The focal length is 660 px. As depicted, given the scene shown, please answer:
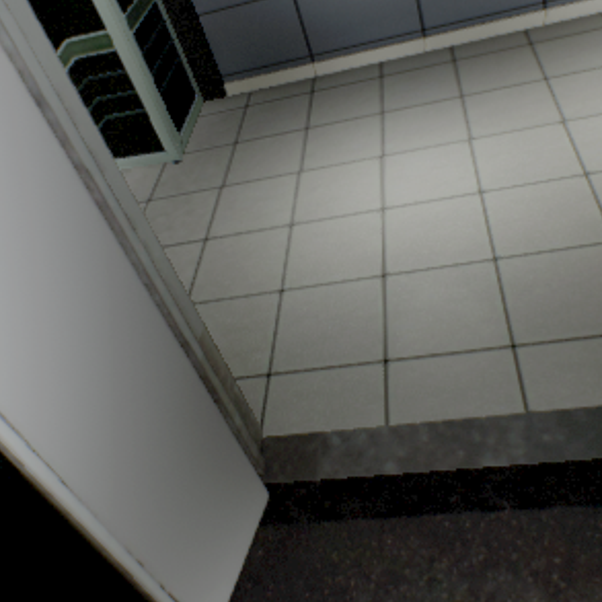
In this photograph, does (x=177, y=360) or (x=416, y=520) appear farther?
(x=416, y=520)

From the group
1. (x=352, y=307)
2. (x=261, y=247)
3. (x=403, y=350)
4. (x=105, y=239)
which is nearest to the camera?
(x=105, y=239)

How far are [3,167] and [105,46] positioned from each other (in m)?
2.90

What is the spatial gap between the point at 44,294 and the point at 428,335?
1.71m

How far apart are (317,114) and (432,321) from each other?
2083mm

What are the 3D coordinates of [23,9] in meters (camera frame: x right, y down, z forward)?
(-0.64, -0.67, 1.44)

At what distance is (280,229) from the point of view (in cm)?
353

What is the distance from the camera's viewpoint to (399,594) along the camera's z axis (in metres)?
2.09

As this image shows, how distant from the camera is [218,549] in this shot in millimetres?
2147

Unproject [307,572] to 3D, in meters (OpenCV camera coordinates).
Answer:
(0.02, 0.85, 2.22)

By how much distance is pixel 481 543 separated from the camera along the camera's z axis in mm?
2123

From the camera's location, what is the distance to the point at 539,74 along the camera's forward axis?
3.88 m

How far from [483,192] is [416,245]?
1.59 feet

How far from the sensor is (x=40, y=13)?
375 cm

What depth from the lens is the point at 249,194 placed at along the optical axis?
386 cm

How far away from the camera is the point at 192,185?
4111mm

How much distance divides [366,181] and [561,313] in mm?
1389

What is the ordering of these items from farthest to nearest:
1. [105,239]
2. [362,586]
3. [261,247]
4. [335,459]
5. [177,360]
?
[261,247]
[335,459]
[362,586]
[177,360]
[105,239]

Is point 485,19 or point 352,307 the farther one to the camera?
point 485,19

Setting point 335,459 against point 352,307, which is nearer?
point 335,459

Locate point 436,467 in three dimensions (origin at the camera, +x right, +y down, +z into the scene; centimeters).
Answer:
(47, 55, 234)

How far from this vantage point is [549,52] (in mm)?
4029

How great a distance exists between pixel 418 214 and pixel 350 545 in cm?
167
